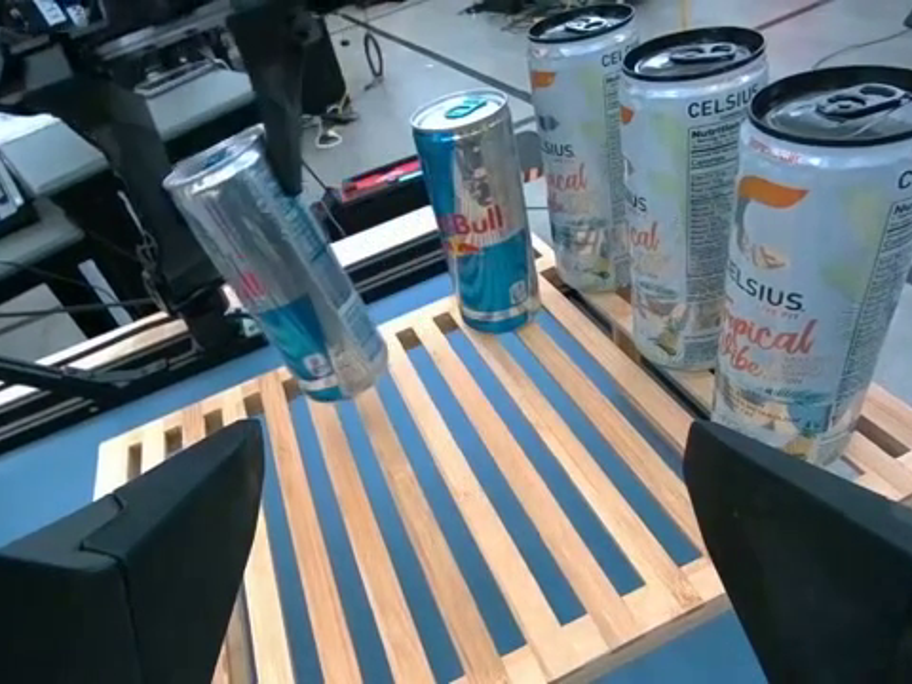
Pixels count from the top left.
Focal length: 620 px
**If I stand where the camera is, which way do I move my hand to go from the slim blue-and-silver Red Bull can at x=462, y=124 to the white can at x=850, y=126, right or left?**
right

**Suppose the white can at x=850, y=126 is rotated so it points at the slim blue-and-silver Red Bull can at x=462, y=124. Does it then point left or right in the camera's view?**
left

